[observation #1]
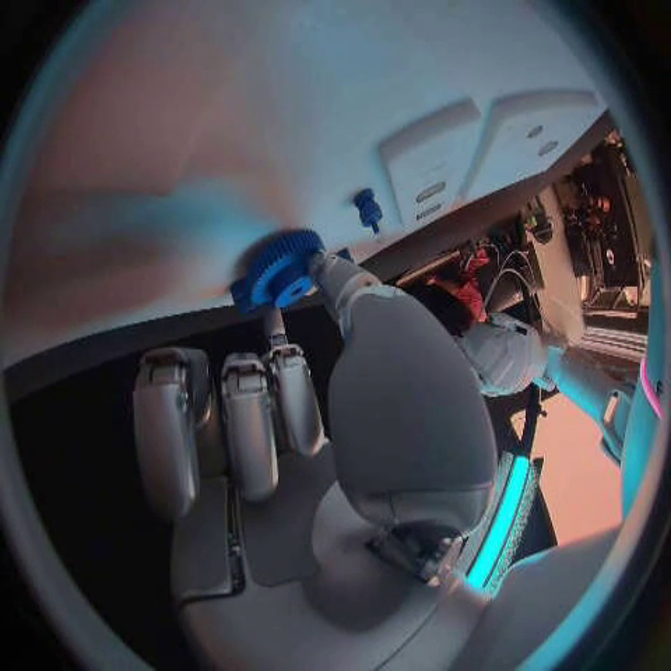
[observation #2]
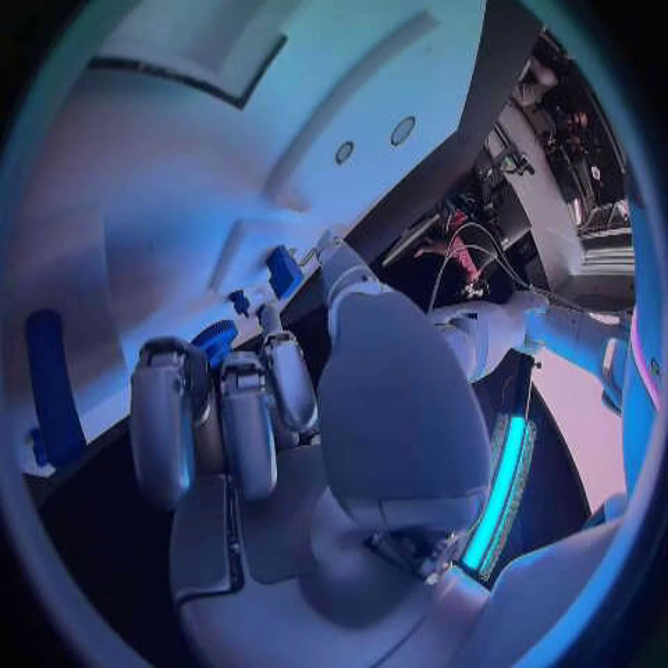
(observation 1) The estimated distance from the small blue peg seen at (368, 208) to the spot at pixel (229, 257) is 8.6 cm.
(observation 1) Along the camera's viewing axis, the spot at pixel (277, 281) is 13.0 cm out.
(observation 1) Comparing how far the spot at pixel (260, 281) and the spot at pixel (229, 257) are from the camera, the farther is the spot at pixel (260, 281).
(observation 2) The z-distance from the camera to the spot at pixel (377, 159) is 11.3 cm.
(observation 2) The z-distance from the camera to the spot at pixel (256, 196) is 8.3 cm.
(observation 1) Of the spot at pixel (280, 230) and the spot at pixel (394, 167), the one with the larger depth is the spot at pixel (280, 230).
